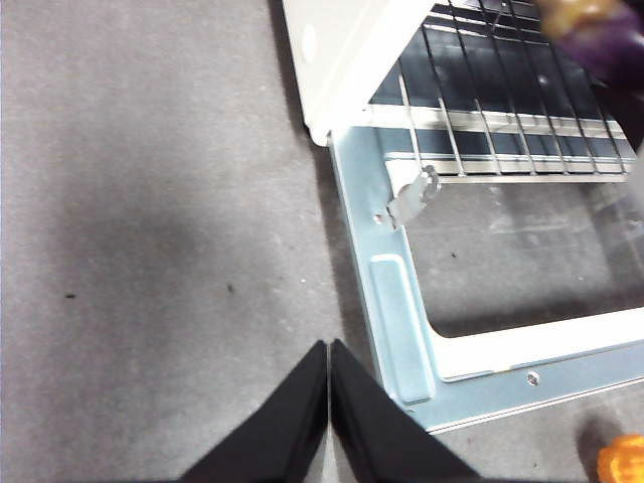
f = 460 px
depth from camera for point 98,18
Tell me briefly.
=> Maybe 27.6 cm.
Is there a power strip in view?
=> no
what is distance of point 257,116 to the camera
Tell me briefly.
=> It's 29.0 cm away.
